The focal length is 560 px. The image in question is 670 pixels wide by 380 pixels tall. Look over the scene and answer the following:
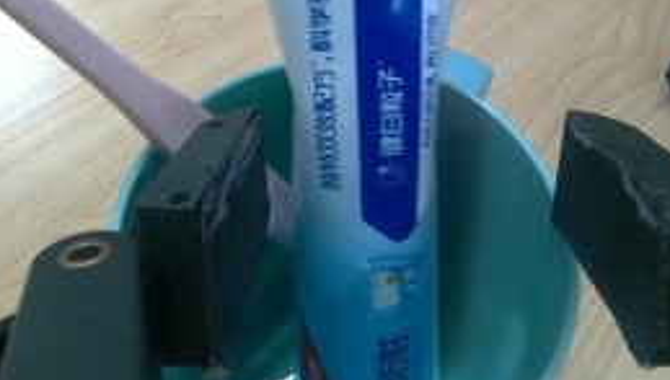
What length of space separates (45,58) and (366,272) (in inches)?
8.45

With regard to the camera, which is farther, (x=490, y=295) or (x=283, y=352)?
(x=283, y=352)

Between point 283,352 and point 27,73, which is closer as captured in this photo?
point 283,352

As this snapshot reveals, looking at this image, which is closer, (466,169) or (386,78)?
(386,78)

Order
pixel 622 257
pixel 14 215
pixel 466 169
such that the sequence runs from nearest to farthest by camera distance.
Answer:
1. pixel 622 257
2. pixel 466 169
3. pixel 14 215

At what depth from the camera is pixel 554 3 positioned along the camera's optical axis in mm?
306

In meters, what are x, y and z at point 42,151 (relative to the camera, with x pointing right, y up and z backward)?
(-0.114, 0.016, -0.229)

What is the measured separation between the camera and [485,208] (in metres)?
0.134

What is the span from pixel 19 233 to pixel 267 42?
0.439 ft

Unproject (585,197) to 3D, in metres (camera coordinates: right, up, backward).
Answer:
(0.041, -0.001, -0.089)

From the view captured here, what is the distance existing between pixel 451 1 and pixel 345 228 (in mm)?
44

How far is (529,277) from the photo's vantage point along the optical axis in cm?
12.0

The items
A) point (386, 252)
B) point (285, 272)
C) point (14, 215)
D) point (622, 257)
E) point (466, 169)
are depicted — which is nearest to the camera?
point (622, 257)

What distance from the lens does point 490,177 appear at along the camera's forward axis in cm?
12.9

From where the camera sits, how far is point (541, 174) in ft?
0.359

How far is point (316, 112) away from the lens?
93 millimetres

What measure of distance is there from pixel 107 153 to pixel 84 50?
146 millimetres

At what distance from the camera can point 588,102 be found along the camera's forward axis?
0.266 metres

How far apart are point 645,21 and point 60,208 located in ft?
1.020

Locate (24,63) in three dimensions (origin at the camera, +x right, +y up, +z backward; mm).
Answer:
(-135, 56, -253)

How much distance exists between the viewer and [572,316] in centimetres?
8.6

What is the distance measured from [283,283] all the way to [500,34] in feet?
0.610

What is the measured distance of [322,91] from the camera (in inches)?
3.59
